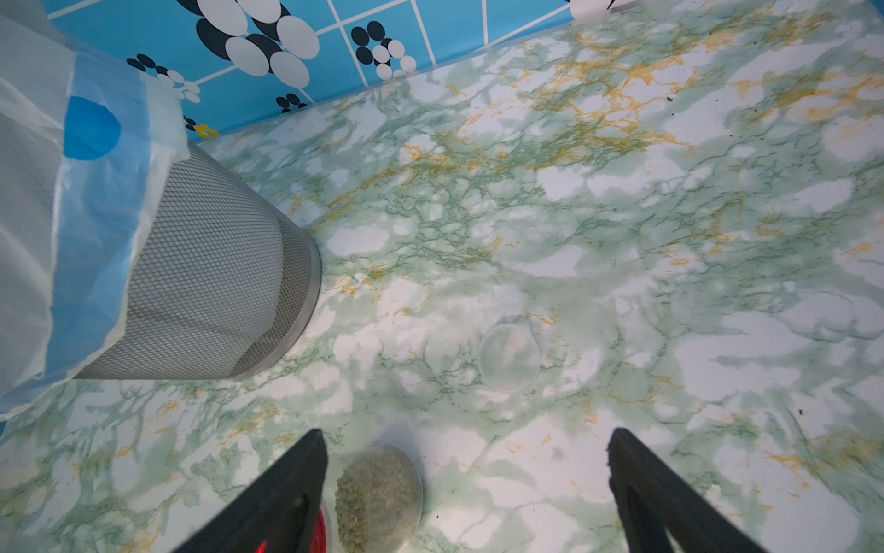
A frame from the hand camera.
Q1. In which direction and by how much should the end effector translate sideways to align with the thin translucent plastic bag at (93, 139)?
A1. left: 16.9 centimetres

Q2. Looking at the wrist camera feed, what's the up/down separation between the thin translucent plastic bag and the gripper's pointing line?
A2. up: 7.5 centimetres

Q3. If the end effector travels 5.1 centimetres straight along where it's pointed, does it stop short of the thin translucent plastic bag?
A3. yes

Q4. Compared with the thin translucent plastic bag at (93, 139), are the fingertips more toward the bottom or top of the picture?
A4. bottom

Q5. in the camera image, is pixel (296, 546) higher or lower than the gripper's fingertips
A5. lower

